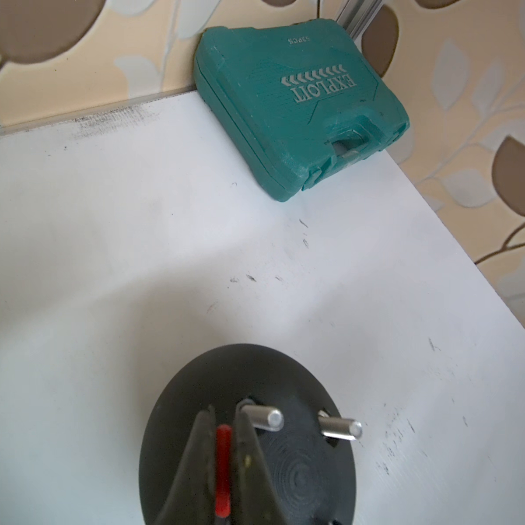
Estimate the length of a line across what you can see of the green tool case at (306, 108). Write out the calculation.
True span ≈ 18.5 cm
Edge pixels: (253, 28), (345, 166)
Apparent span = √((345 − 253)² + (166 − 28)²) = 166 px
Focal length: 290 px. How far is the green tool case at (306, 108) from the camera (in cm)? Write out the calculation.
Depth = focal length × true span / apparent span = 290 × 18.5 / 166 = 32.3 cm
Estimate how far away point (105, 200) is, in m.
0.265
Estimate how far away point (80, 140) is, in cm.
27.9
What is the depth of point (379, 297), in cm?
33.5
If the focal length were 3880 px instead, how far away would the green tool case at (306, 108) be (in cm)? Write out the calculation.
Depth = focal length × true span / apparent span = 3880 × 18.5 / 166 = 432.4 cm
